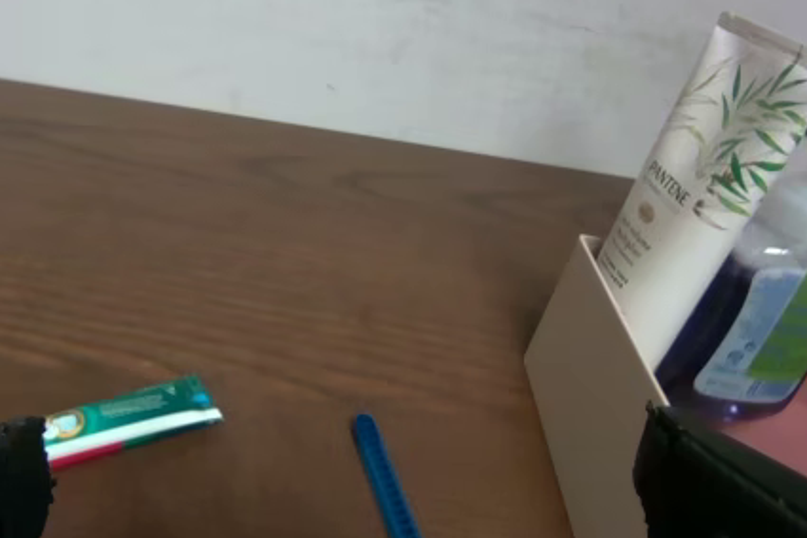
Taking the top-left corner as the origin, which would have the maximum y pixel coordinate, the bottle @ (796, 274) or the tube @ (764, 80)?
the bottle
If this photo were flipped left-to-right, on which side would the tube @ (764, 80) appear, right or left?
left
